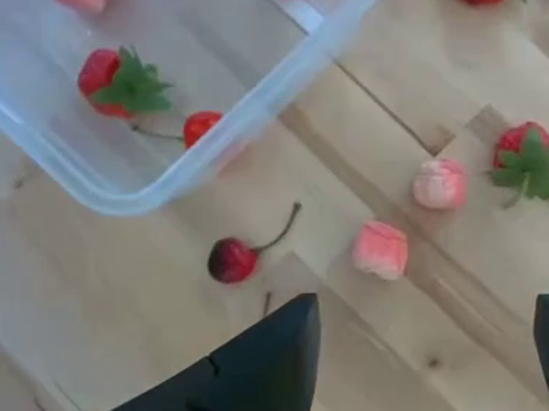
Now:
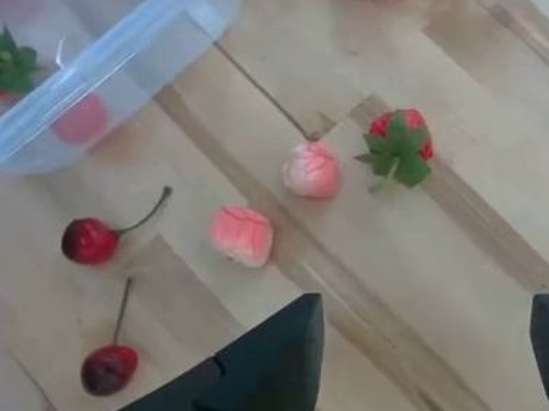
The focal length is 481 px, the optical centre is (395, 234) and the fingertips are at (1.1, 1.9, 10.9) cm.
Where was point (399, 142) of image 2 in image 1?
[533, 158]
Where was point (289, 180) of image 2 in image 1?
[423, 195]
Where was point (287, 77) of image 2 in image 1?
[404, 90]
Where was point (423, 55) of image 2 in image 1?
[533, 65]
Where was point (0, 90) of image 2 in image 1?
[134, 112]
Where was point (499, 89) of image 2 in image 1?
out of view
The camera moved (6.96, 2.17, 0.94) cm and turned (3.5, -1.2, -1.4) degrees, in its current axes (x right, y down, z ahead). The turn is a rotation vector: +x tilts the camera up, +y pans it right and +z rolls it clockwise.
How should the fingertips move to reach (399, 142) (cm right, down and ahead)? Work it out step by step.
In image 1: (533, 158)
Lens distortion: small
Without the rotation = (533, 158) rotated by (-3.5, 1.2, 1.4) degrees = (544, 191)
Shift in x = 544 - 399 = 145 px
Pixels from centre = 544 - 395 = 149 px
Depth = (focal length * move right - pixels from centre * move ahead) / shift = (481 * 6.96 - 149 * 0.94) / 145 = (3347.76 - 140.06) / 145 = 3207.7 / 145 = 22.1 cm
Right of the camera = (x - centre x) * depth / focal length = (399 - 395) * 22.1 / 481 = 0.2 cm
Down from the camera = (y - centre y) * depth / focal length = (142 - 234) * 22.1 / 481 = -4.2 cm
From the fingertips = (right, down, depth) - fingertips = (0.2, -4.2, 22.1) - (1.1, 1.9, 10.9) = (-0.9, -6.1, 11.2) cm
If I closed now, would that point be between the fingertips? no
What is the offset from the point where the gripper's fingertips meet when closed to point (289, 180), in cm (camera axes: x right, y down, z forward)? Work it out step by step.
In image 1: (423, 195)
Lens distortion: small
Without the rotation = (423, 195) rotated by (-3.5, 1.2, 1.4) degrees = (434, 225)
Shift in x = 434 - 289 = 145 px
Pixels from centre = 434 - 395 = 39 px
Depth = (focal length * move right - pixels from centre * move ahead) / shift = (481 * 6.96 - 39 * 0.94) / 145 = (3347.76 - 36.66) / 145 = 3311.1 / 145 = 22.8 cm
Right of the camera = (x - centre x) * depth / focal length = (289 - 395) * 22.8 / 481 = -5.0 cm
Down from the camera = (y - centre y) * depth / focal length = (180 - 234) * 22.8 / 481 = -2.6 cm
From the fingertips = (right, down, depth) - fingertips = (-5.0, -2.6, 22.8) - (1.1, 1.9, 10.9) = (-6.1, -4.5, 11.9) cm
If I closed now, would that point be between the fingertips? no
